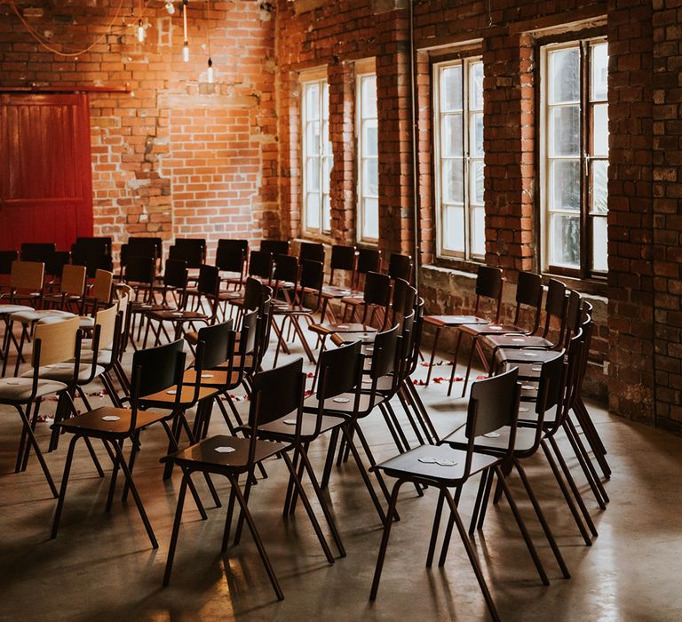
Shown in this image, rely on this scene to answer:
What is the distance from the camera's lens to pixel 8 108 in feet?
38.6

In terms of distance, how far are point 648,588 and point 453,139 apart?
238 inches

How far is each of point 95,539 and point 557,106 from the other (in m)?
5.05

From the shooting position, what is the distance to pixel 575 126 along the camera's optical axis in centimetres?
789

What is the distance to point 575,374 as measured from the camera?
17.3 ft

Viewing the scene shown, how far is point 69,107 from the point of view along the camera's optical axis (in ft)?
39.3

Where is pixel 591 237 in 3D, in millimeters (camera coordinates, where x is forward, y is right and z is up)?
(7777, 1904, 556)

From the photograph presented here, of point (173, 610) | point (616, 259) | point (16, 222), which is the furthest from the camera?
point (16, 222)

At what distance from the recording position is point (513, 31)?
26.8 feet

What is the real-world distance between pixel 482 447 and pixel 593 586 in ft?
2.42

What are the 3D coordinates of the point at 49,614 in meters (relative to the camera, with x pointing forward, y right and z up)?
(4.09, -1.16, -1.21)

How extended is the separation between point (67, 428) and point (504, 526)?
86.6 inches

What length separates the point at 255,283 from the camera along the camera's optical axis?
7988mm

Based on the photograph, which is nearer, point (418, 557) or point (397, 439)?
point (418, 557)

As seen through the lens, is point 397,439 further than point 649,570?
Yes

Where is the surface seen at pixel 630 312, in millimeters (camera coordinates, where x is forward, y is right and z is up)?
(6914, 1950, -9)

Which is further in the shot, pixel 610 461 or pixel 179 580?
pixel 610 461

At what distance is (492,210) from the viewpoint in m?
8.70

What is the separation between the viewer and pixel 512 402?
429 cm

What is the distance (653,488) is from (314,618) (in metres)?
2.35

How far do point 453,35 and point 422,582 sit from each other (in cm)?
595

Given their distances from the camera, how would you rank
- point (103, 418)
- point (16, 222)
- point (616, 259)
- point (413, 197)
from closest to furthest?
1. point (103, 418)
2. point (616, 259)
3. point (413, 197)
4. point (16, 222)

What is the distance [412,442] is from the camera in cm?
661
